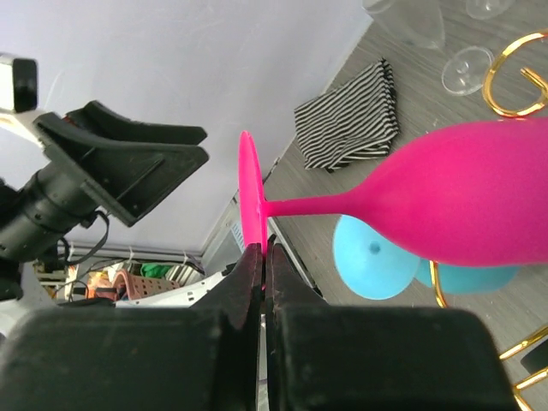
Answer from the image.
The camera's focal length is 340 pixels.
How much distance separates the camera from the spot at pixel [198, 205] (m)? 0.856 m
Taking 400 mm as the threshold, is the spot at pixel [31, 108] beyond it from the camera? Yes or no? no
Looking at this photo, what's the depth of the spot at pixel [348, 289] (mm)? 564 mm
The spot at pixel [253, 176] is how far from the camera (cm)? 14.5 cm
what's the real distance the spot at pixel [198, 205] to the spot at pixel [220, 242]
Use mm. 116 mm
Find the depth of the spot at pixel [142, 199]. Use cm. 27.3 cm
